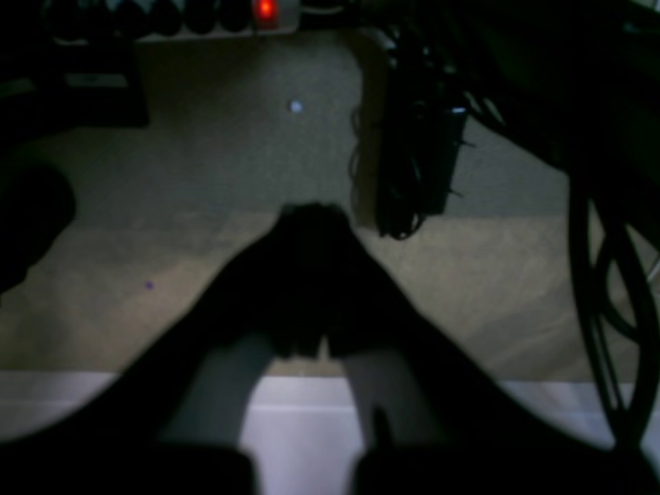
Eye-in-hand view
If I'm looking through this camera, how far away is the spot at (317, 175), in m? The camera is 0.356 m from the spot at (317, 175).
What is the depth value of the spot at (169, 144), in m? Close to 0.334 m.
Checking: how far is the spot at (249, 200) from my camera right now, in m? Depth: 0.373 m.
